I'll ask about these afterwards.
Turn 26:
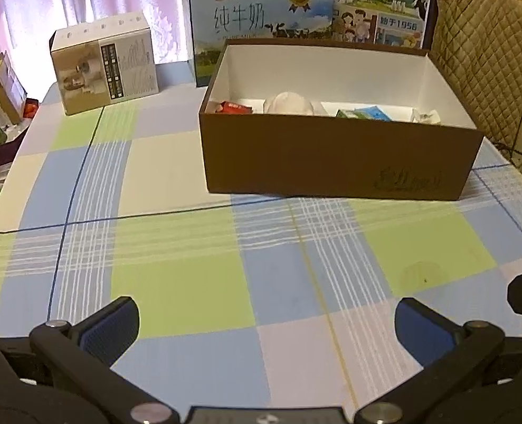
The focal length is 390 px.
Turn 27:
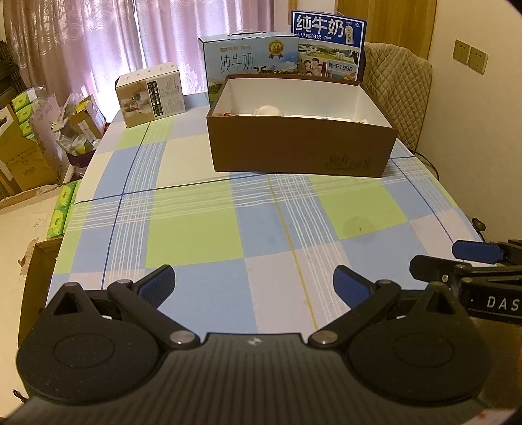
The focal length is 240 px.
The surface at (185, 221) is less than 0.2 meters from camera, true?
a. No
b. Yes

a

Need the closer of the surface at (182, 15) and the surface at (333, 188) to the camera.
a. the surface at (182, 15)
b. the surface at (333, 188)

b

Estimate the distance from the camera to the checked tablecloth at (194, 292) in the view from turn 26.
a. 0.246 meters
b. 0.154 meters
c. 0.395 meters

c

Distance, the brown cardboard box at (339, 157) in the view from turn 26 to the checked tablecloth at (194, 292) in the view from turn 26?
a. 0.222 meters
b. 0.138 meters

a

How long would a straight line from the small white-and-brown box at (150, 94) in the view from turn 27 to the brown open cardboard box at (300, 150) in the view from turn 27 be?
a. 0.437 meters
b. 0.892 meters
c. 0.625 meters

a

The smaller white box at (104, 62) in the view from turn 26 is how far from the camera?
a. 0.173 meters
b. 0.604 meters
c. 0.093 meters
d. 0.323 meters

b

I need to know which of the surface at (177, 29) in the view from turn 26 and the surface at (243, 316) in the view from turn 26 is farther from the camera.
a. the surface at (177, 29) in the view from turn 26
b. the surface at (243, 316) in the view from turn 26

a

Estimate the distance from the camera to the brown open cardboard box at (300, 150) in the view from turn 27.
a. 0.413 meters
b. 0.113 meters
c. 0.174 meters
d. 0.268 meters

a

